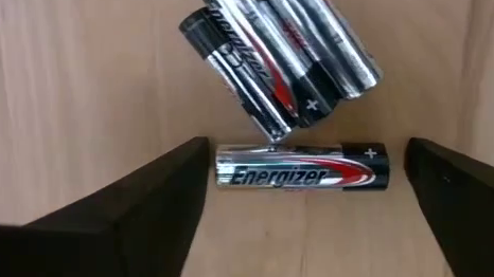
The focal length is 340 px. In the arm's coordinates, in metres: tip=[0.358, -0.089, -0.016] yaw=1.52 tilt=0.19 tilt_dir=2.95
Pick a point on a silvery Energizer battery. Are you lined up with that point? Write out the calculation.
Silvery Energizer battery: at (299, 177)
Where the gripper would land: (317, 152)
Error right in the picture ≈ -0.007 m
Error up in the picture ≈ -0.001 m
Picture right, in the arm's axes = (cos(yaw), sin(yaw)) = (cos(1.52), sin(1.52)) = (0.051, 0.999)
Picture up, in the arm's axes = (-sin(yaw), cos(yaw)) = (-0.999, 0.051)
Move = error right × picture right + error up × picture up = -0.007 × (0.051, 0.999) + (-0.001) × (-0.999, 0.051) = (0.001, -0.007) m
Goal = tip + move = (0.358, -0.089) + (0.001, -0.007) = (0.359, -0.096) m
Length of the move = √(0.001² + (-0.007)²) = 0.007 m
Lined up (within 0.02 m)? 0.007 < 0.02, so yes
